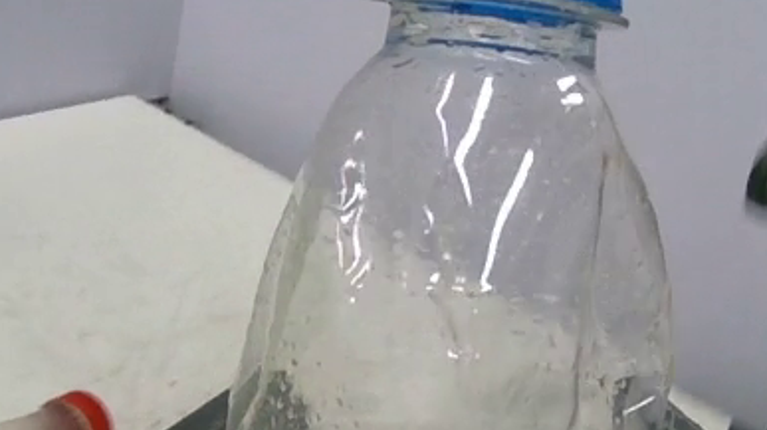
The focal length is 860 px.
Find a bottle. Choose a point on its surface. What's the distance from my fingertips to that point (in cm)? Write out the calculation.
Where the fingertips would meet: at (451, 391), depth ≈ 14.9 cm
Bottle: at (446, 397), depth ≈ 9.2 cm
Ahead = object depth − fingertip depth = 9.2 − 14.9 = -5.7 cm
Right of the fingertips ≈ 0.1 cm
Down from the fingertips ≈ -0.6 cm
Total distance = √(ahead² + right² + down²) = √((-5.7)² + 0.1² + (-0.6)²) = 5.7 cm
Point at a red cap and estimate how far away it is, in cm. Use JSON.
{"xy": [80, 401], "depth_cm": 48.0}
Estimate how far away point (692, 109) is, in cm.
73.1
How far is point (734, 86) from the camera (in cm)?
71.0
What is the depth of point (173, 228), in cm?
73.2
